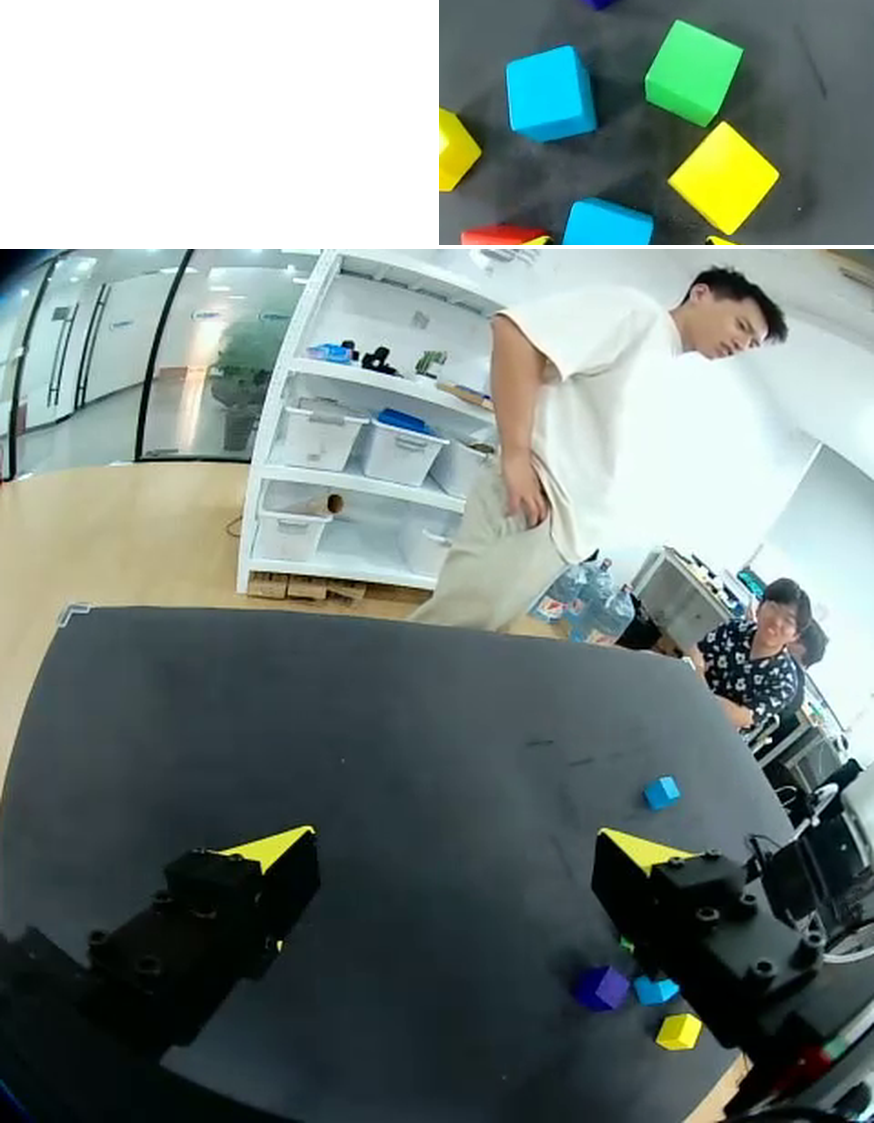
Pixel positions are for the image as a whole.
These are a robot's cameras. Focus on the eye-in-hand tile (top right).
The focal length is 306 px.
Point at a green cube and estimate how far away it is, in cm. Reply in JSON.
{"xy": [696, 72], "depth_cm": 11.1}
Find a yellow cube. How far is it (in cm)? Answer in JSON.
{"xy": [726, 176], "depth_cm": 10.2}
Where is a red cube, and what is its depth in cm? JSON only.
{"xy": [494, 236], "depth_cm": 10.3}
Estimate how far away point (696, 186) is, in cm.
10.2
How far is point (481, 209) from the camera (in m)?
0.136
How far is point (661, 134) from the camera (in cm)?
13.7
